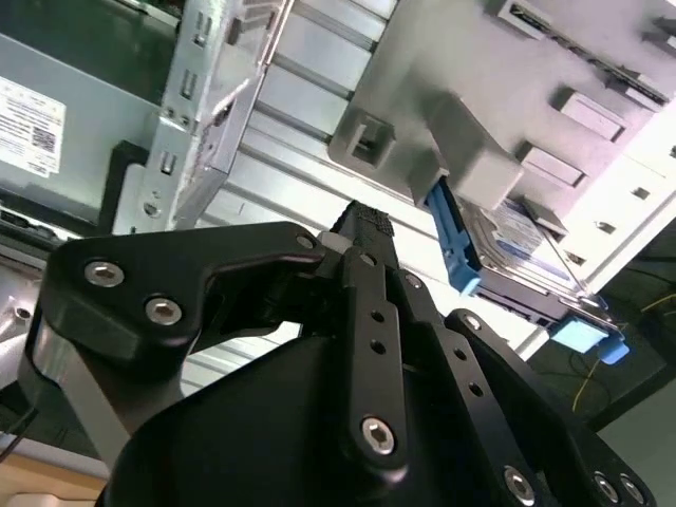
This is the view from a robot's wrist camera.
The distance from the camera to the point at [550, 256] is 0.291 m.
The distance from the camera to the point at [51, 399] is 0.079 m.
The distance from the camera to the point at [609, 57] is 0.303 m.
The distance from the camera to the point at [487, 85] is 0.319 m.
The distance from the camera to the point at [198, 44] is 0.162 m.
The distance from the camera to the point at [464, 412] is 0.080 m.
